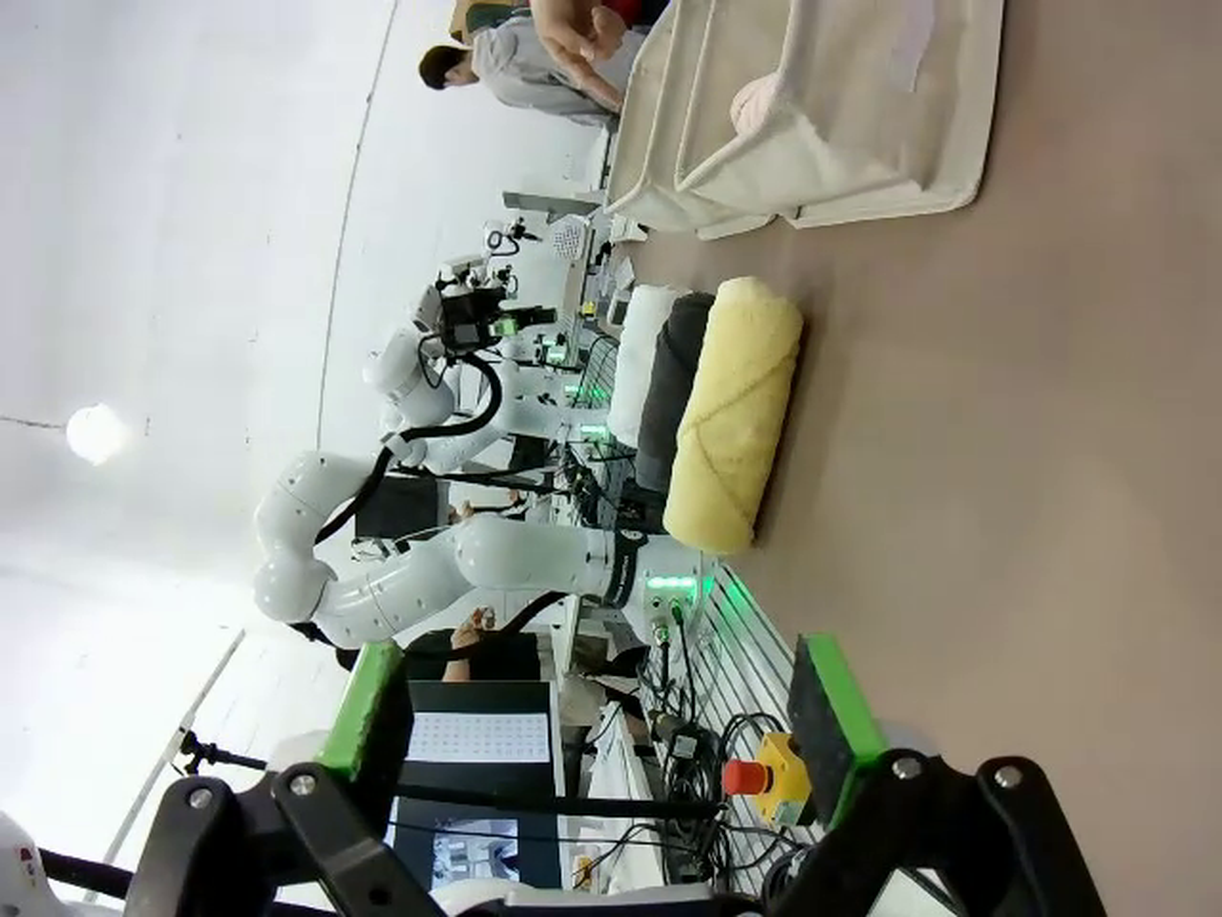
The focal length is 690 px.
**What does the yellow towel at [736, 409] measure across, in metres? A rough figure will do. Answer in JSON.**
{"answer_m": 0.08}

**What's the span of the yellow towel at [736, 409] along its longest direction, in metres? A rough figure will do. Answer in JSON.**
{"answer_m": 0.22}

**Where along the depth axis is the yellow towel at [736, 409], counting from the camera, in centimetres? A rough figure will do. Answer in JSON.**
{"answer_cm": 54}

